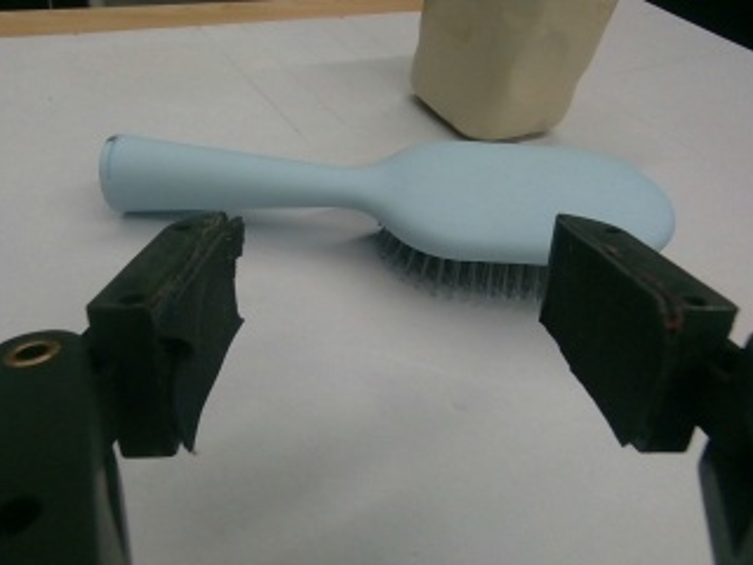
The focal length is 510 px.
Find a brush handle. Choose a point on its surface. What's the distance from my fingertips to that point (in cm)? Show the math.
Where the fingertips would meet: pixel (387, 260), depth ≈ 10.8 cm
Brush handle: pixel (161, 175), depth ≈ 19.7 cm
Forward = object depth - fingertip depth = 19.7 - 10.8 = 8.9 cm
Right of the fingertips ≈ -8.4 cm
Down from the fingertips ≈ -3.7 cm
Distance = √(forward² + right² + down²) = √(8.9² + (-8.4)² + (-3.7)²) = 12.8 cm
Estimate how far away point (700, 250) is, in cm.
25.9
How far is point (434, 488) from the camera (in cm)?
15.1
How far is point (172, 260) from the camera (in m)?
0.09
